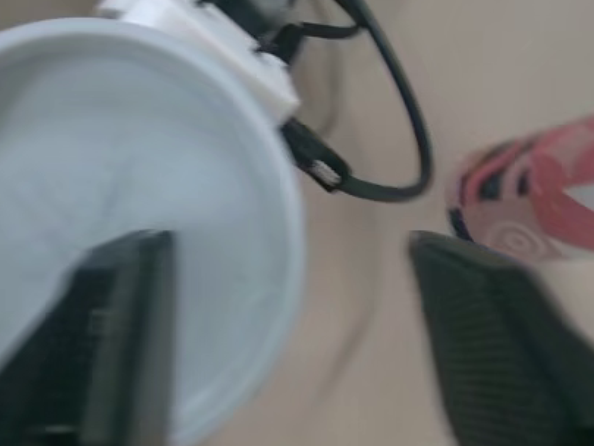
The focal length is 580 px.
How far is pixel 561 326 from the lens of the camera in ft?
0.240

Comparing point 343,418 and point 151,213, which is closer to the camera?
point 151,213

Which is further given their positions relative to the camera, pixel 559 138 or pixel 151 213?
pixel 559 138

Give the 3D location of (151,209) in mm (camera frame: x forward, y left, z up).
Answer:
(99, 26, 2)

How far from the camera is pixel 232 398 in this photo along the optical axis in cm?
9.5

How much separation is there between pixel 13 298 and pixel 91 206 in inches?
0.78

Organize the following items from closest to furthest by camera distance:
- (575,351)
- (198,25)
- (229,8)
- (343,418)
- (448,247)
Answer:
(575,351) → (448,247) → (198,25) → (229,8) → (343,418)

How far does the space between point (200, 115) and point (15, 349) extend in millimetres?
48

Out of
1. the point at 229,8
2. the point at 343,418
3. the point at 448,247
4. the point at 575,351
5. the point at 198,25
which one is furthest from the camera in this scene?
the point at 343,418

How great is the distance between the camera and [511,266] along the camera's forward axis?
0.270 ft

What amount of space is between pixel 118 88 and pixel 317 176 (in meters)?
0.092

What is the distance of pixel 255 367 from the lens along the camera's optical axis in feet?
0.315

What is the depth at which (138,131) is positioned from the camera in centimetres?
9.6

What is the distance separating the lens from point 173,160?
99 millimetres

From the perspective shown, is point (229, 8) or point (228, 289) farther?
point (229, 8)

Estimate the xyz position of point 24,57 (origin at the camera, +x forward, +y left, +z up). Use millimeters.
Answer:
(79, 40, 24)

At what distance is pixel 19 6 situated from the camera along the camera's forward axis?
20.9 cm

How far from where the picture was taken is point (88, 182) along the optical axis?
3.74 inches

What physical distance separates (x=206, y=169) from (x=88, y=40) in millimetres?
30

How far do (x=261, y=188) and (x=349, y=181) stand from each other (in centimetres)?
8.5

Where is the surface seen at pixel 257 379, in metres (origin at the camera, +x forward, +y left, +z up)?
(0.096, 0.007, -0.026)

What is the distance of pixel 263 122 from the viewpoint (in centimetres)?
9.4

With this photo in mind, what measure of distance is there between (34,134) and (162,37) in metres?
0.027
